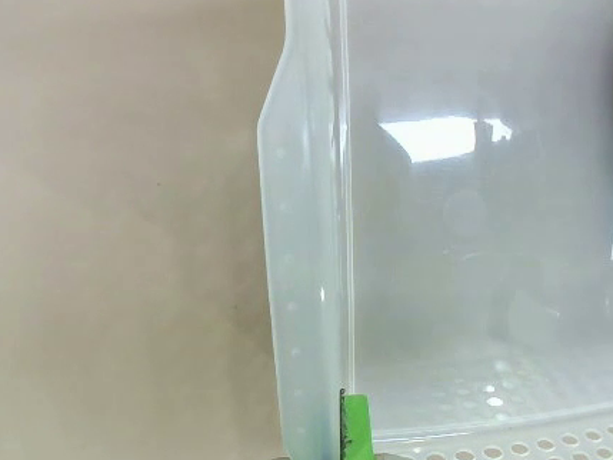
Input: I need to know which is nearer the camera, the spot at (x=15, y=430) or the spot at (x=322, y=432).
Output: spot at (x=322, y=432)
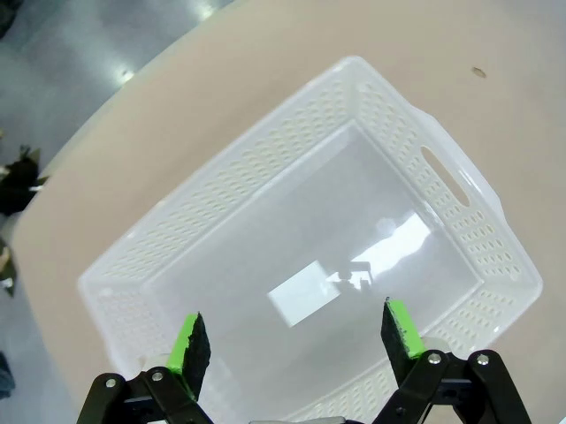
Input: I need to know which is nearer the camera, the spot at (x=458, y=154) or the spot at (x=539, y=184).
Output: spot at (x=458, y=154)
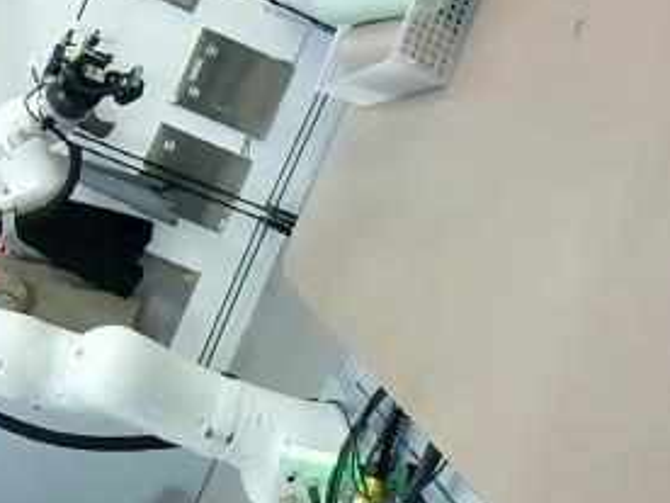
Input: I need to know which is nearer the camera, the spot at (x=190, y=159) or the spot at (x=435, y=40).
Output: spot at (x=435, y=40)
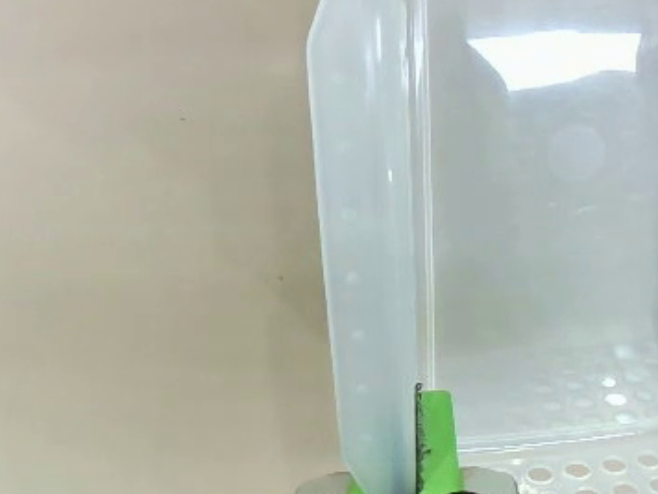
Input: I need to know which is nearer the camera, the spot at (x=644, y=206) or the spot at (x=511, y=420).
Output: spot at (x=644, y=206)
